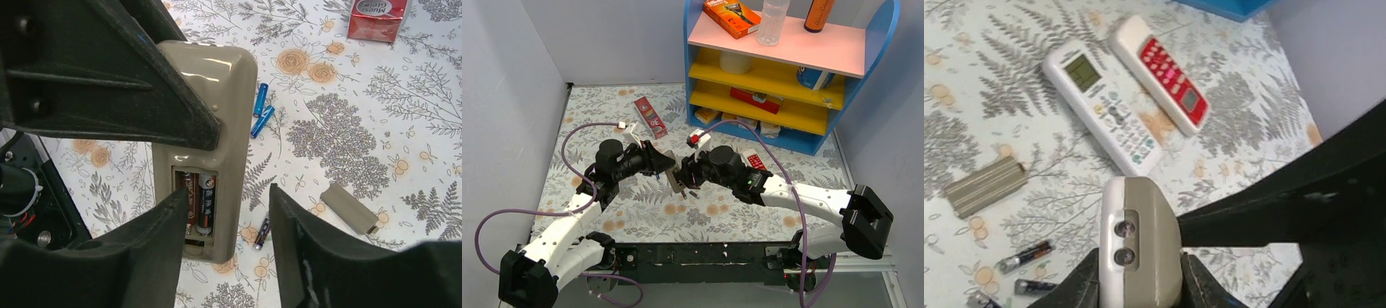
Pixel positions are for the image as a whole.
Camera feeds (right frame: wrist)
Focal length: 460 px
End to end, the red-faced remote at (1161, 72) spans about 0.13 meters.
